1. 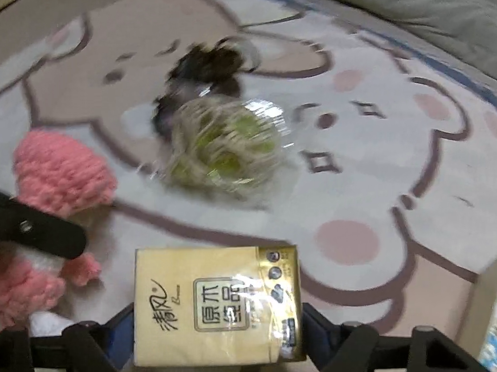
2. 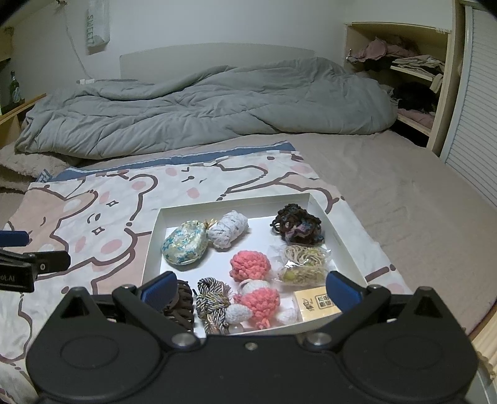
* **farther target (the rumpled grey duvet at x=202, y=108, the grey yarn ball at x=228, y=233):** the rumpled grey duvet
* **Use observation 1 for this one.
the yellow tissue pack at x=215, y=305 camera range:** 0.12 meters
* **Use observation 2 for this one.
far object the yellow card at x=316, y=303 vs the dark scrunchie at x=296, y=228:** the dark scrunchie
